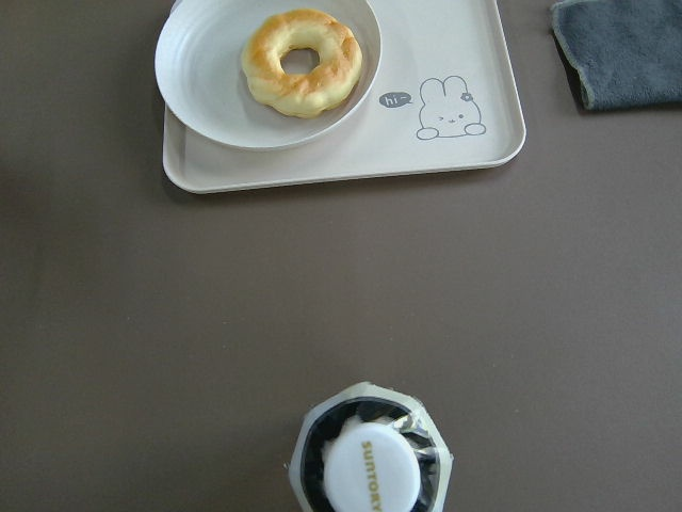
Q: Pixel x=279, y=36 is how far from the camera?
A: 0.429 meters
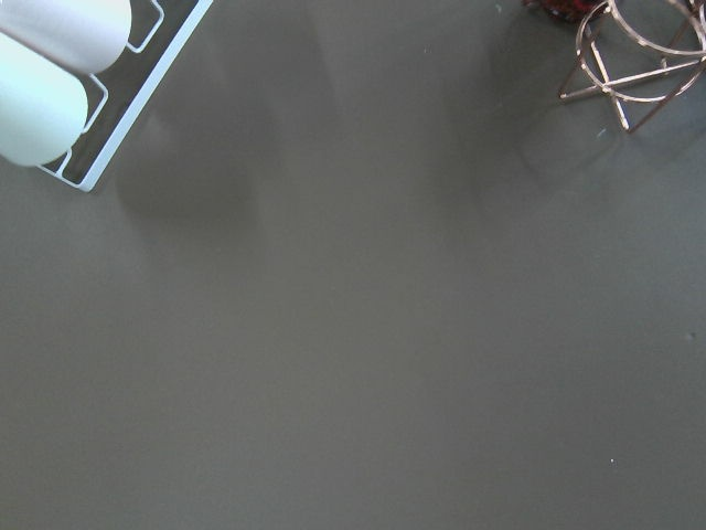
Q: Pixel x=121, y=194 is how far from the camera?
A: 0.415 meters
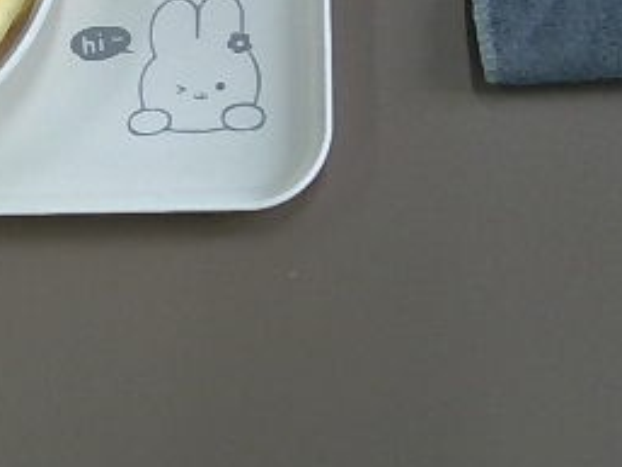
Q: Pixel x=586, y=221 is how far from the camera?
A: 0.440 meters
